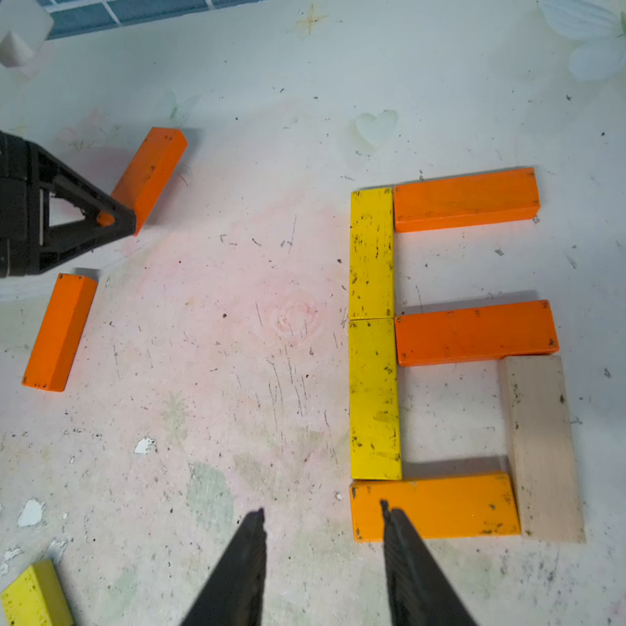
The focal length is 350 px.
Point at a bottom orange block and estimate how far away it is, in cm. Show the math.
Position in the image: (452, 507)
Edges: (351, 512), (514, 503)
Size in pixels = √((514 - 351)² + (512 - 503)²) = 163 px
Real size ≈ 8.6 cm
Depth = focal length · real size / size in pixels = 350 · 8.6 / 163 = 18.5 cm
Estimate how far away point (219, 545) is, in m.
0.227
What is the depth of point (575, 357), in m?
0.209
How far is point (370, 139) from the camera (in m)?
0.282
